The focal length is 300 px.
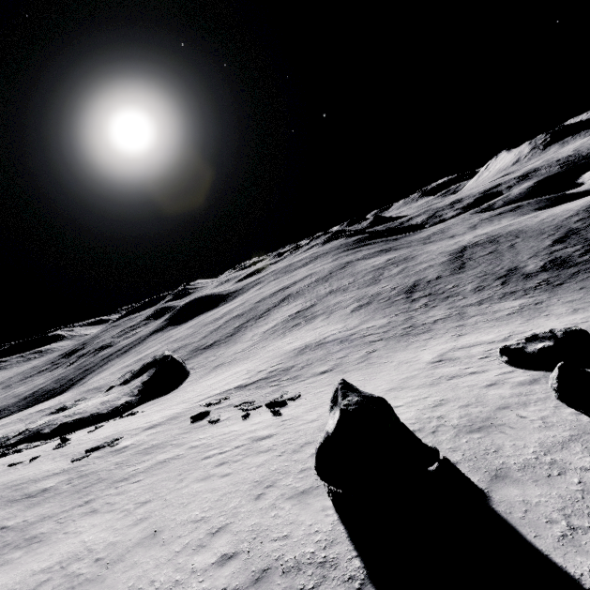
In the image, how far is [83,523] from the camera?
396 inches

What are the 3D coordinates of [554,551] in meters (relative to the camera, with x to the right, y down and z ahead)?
(4.49, 4.43, 5.17)

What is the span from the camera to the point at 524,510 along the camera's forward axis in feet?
19.9

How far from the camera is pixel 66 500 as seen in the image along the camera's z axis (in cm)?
1226

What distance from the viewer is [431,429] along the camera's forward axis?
10.1 metres

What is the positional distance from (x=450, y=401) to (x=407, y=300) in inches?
1115

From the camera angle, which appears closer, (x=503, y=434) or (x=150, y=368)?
(x=503, y=434)

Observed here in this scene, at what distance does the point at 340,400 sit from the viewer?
8.40 metres

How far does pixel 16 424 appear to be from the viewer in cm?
5362

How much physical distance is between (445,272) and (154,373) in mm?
46938

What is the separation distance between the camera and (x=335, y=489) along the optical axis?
8189 millimetres

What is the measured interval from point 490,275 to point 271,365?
28997 mm

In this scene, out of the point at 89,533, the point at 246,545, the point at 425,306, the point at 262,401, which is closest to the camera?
the point at 246,545

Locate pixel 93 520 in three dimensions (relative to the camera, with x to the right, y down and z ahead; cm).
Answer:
(-684, 764, 1010)

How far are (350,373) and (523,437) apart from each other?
12.5 metres

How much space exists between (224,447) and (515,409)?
11.3m

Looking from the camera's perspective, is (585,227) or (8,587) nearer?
(8,587)

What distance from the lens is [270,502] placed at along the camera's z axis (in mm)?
8369

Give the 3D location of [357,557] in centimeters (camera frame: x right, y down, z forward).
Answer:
(126, 528, 599)

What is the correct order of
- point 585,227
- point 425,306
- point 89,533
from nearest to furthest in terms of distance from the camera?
point 89,533 < point 425,306 < point 585,227

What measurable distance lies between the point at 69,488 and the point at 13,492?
4.20 meters

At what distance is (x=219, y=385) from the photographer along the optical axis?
29.5 m

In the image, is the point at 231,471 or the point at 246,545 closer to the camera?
the point at 246,545
